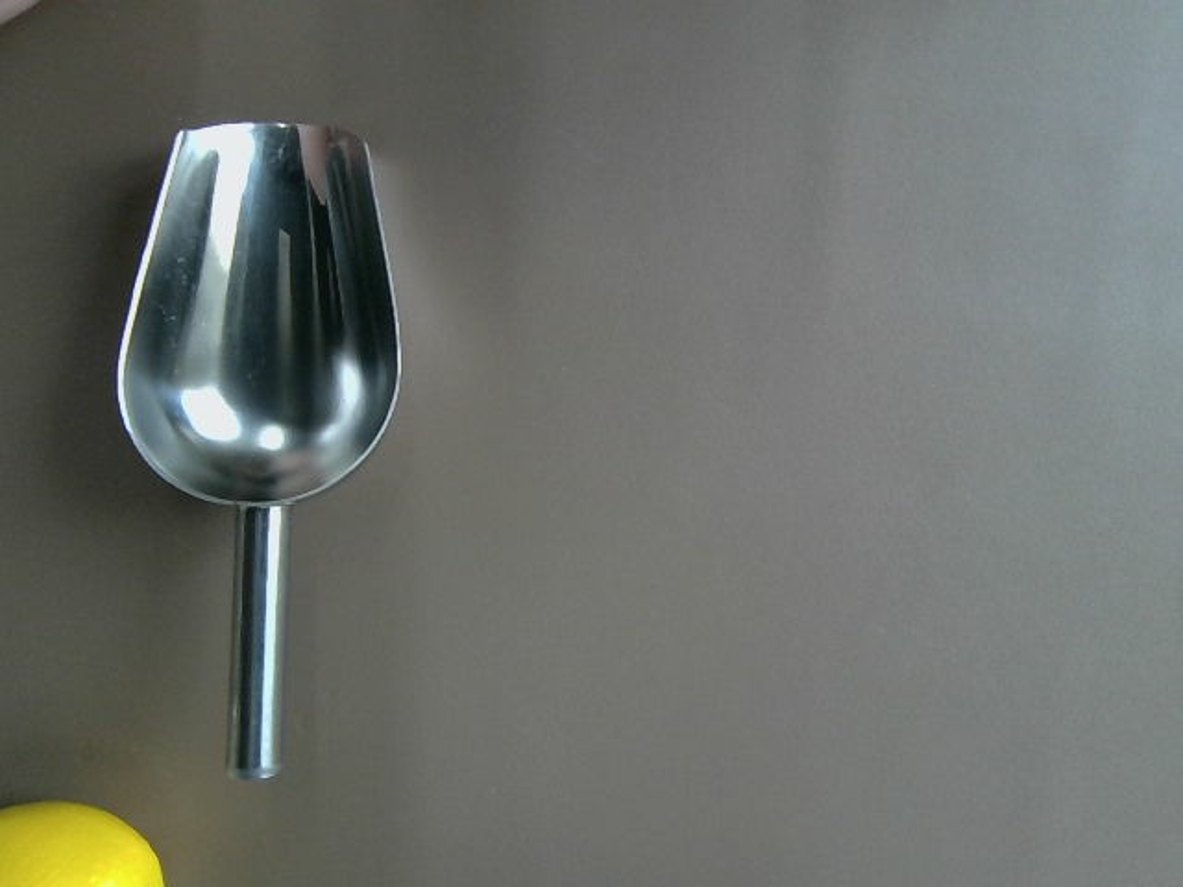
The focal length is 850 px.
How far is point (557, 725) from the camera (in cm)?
36.2
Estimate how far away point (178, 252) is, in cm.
31.4
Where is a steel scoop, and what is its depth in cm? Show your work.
Location: (261, 333)
Edge pixels: (258, 124), (258, 777)
Size in the image = 777 − 124 = 653 px
Actual size ≈ 24.0 cm
Distance from the camera = focal length × actual size / size in the image = 850 × 24.0 / 653 = 31.2 cm
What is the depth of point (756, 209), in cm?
35.2
